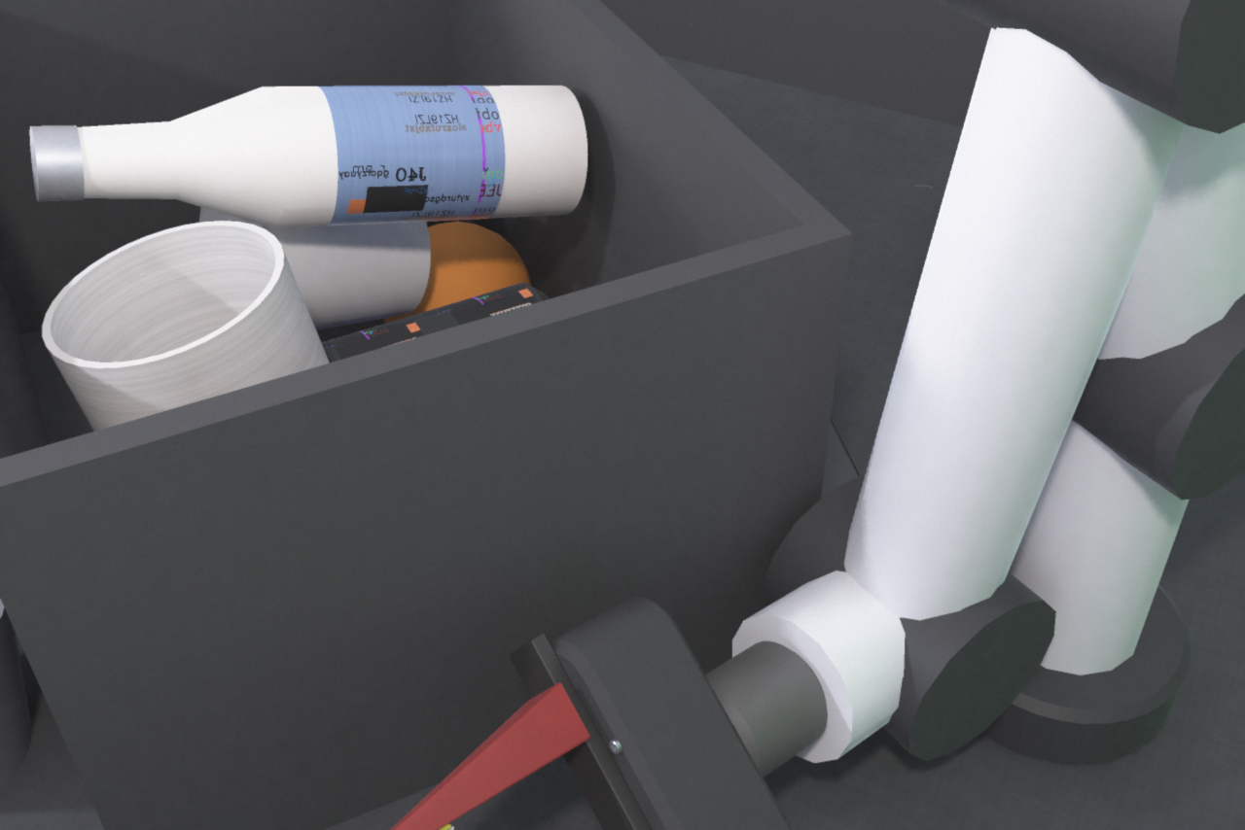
sensor-to-bottle near 337,155 distance ... 59.1 cm.
point 1156,570 z distance from camera ... 55.0 cm.
range to point 352,655 ... 51.5 cm.
point 504,696 observed depth ... 57.0 cm.
farthest of point 925,134 and point 40,727 ... Point 925,134.
